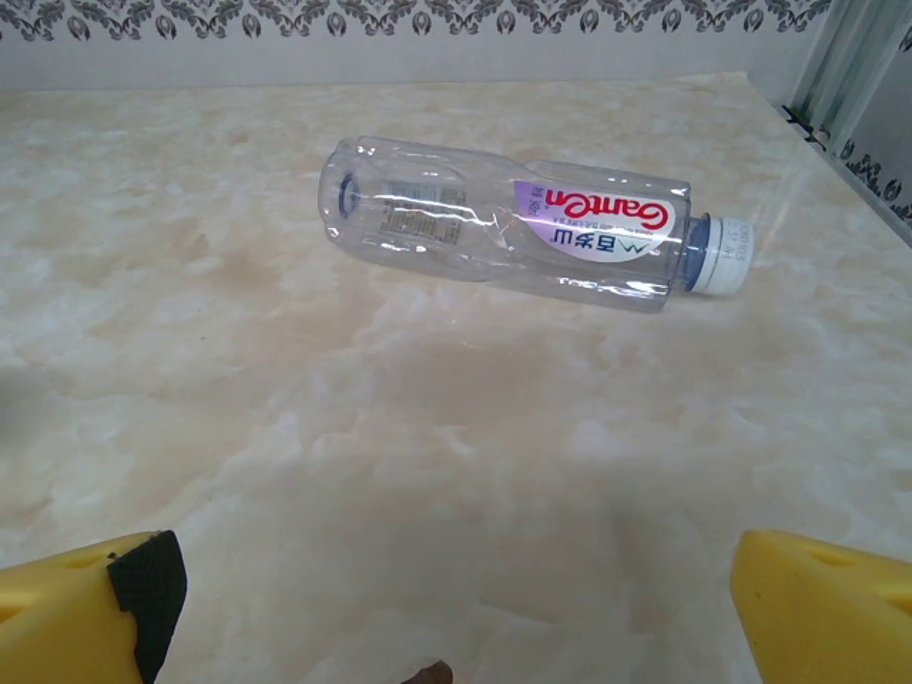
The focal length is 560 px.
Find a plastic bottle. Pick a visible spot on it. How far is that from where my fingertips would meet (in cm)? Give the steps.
Where the fingertips would meet: pixel (460, 559), depth ≈ 9.3 cm
Plastic bottle: pixel (567, 231), depth ≈ 22.1 cm
Ahead = object depth - fingertip depth = 22.1 - 9.3 = 12.8 cm
Right of the fingertips ≈ 4.3 cm
Down from the fingertips ≈ -8.1 cm
Total distance = √(ahead² + right² + down²) = √(12.8² + 4.3² + (-8.1)²) = 15.7 cm
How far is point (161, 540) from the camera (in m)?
0.09
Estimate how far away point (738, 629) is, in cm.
16.1
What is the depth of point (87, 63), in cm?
40.1
